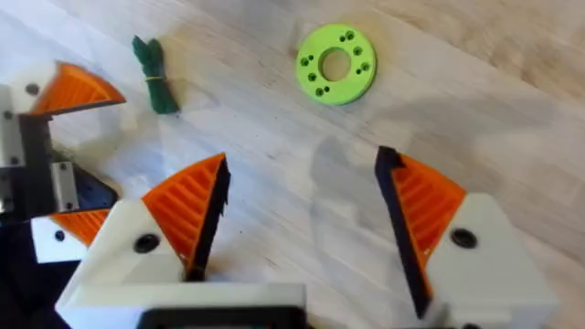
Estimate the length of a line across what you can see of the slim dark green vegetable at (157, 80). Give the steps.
Actual span ~ 9.5 cm
Endpoints: (145, 42), (168, 113)
Span in the image = sqrt((168 - 145)**2 + (113 - 42)**2) = 75 px
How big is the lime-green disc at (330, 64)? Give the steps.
Actual span ~ 9.2 cm
Endpoints: (296, 64), (376, 64)
Span in the image = 376 - 296 = 80 px
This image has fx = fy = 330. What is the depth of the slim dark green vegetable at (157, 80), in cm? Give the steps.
Distance = focal length * actual span / span in the image = 330 * 9.5 / 75 = 41.8 cm
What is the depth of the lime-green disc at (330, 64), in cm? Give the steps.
Distance = focal length * actual span / span in the image = 330 * 9.2 / 80 = 37.9 cm
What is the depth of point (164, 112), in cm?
43.9
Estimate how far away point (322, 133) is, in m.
0.416
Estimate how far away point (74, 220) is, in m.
0.305
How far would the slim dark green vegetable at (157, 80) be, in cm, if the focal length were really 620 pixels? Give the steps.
Distance = focal length * actual span / span in the image = 620 * 9.5 / 75 = 78.5 cm
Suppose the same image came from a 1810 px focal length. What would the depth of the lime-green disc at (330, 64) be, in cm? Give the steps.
Distance = focal length * actual span / span in the image = 1810 * 9.2 / 80 = 208.2 cm
